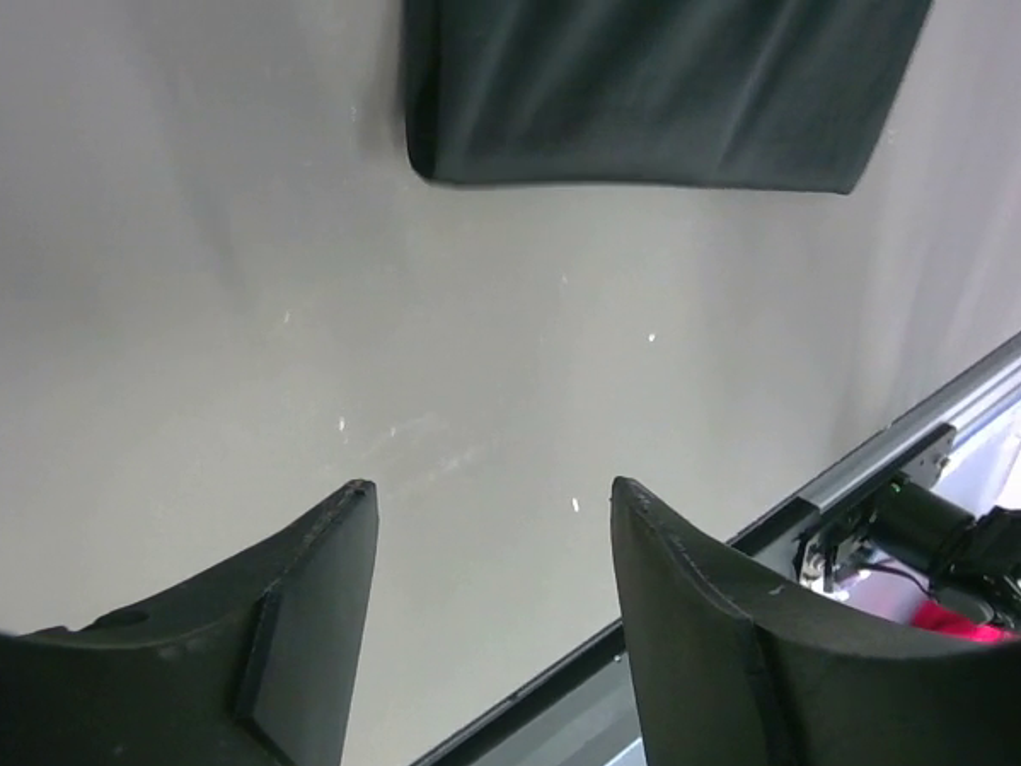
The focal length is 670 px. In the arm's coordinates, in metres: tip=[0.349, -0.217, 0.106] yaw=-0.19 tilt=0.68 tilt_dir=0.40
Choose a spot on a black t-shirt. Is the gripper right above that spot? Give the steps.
Black t-shirt: at (650, 87)
Going straight down, the gripper lands at: (335, 353)
Error right in the picture ≈ 0.116 m
Error up in the picture ≈ 0.074 m
Picture right, in the arm's axes = (cos(yaw), sin(yaw)) = (cos(-0.19), sin(-0.19)) = (0.982, -0.189)
Picture up, in the arm's axes = (-sin(yaw), cos(yaw)) = (0.189, 0.982)
Move = error right * picture right + error up * picture up = 0.116 * (0.982, -0.189) + 0.074 * (0.189, 0.982) = (0.128, 0.051) m
Target = tip + move = (0.349, -0.217) + (0.128, 0.051) = (0.477, -0.166) m
Distance to move = sqrt(0.128^2 + 0.051^2) = 0.138 m
Lined up (within 0.02 m)? 0.138 >= 0.02, so no
